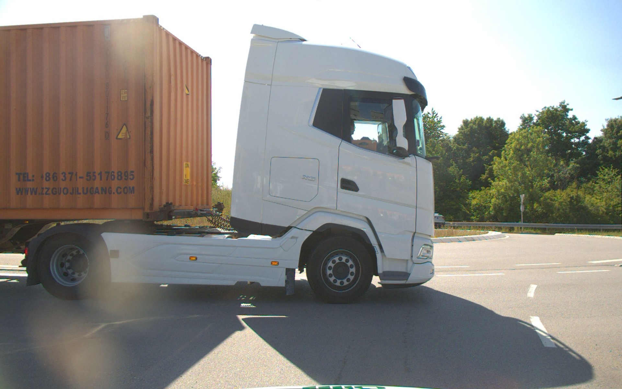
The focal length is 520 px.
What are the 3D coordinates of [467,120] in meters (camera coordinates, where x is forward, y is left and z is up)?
(70.14, -20.35, 9.03)

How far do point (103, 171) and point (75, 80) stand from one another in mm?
1380

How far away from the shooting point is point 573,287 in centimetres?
936

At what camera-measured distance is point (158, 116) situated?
27.9 feet

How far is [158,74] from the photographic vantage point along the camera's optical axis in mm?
8651

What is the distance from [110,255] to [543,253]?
1268 centimetres

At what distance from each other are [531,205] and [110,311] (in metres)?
45.1

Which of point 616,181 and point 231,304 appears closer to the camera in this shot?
point 231,304

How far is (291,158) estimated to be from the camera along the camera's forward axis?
763 centimetres

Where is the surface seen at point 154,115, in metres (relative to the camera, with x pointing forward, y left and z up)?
(8.41, 2.60, 1.16)

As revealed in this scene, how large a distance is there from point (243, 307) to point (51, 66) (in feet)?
14.9

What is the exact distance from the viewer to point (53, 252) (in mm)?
8037

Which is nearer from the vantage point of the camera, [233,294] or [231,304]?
[231,304]

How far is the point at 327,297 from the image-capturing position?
7.63 metres

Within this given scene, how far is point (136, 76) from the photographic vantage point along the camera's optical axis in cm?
794

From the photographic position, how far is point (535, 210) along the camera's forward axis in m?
47.1

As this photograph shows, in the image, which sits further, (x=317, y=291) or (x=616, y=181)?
(x=616, y=181)

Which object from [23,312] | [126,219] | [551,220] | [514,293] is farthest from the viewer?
[551,220]

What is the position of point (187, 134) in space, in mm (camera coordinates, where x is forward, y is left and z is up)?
(9798, 2410, 1009)

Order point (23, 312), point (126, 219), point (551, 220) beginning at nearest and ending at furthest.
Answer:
point (23, 312) < point (126, 219) < point (551, 220)

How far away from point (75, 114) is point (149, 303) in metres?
2.92

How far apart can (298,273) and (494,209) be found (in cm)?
4210

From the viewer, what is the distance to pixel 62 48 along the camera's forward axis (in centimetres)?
792
